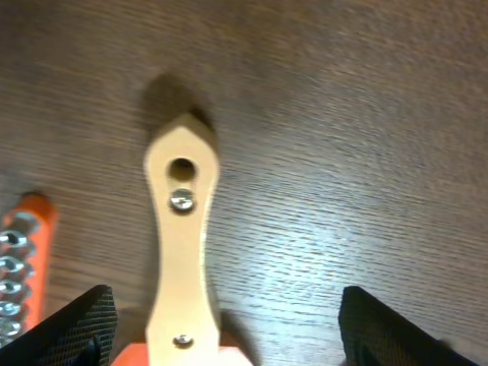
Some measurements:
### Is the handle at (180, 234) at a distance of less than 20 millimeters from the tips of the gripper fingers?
No.

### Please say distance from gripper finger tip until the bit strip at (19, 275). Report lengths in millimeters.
94 millimeters.

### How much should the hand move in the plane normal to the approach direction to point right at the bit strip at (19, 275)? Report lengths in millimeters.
Left by 85 millimeters / down by 20 millimeters.

